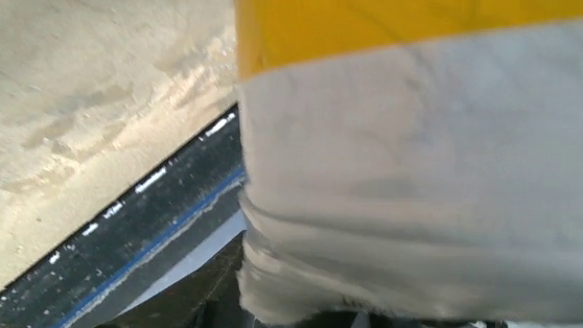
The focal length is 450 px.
The separation between the fingertips and the white-and-yellow bag at pixel x=503, y=57 measures 4.2in.
